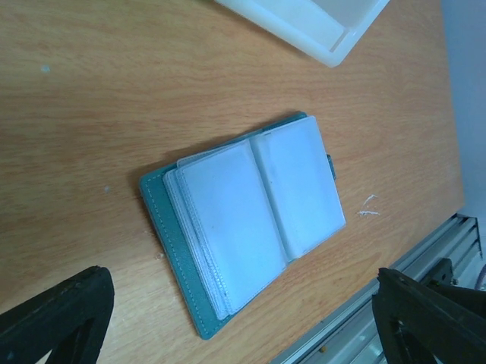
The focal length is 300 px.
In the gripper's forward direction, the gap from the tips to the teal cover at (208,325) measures 5 cm.
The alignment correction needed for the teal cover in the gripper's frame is 2 cm left and 8 cm down.
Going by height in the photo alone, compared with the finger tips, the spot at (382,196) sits higher.
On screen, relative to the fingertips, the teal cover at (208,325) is lower.
